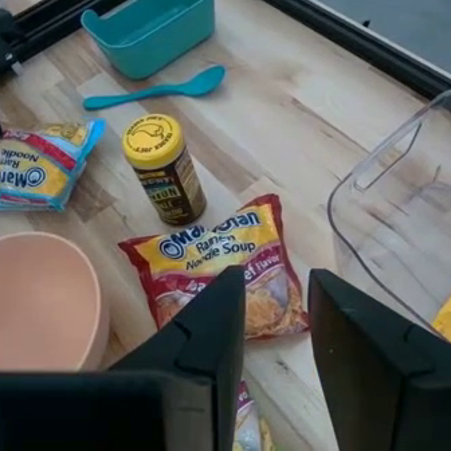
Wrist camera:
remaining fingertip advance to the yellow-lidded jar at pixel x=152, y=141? 9.5 in
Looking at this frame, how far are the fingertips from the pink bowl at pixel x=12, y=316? 13.5 in
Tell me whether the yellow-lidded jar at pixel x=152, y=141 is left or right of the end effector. left
